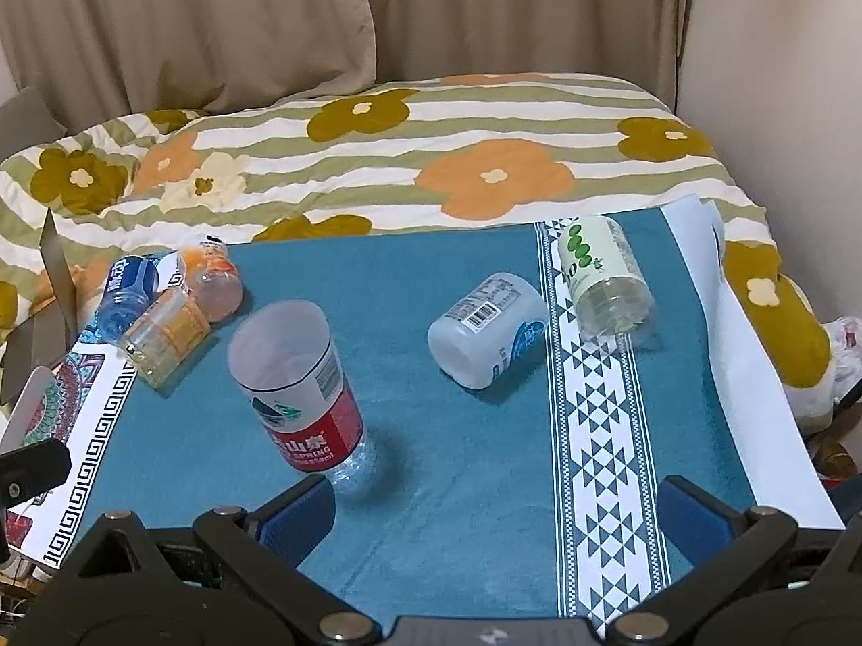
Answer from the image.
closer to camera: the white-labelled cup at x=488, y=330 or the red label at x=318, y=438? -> The red label.
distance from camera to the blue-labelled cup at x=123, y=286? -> ~40.5 cm.
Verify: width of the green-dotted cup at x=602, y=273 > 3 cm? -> Yes.
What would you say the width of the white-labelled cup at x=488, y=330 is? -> ~5.9 cm.
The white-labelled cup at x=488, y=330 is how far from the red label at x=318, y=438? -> ~13.6 cm.
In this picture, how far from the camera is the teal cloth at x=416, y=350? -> ~41.2 cm.
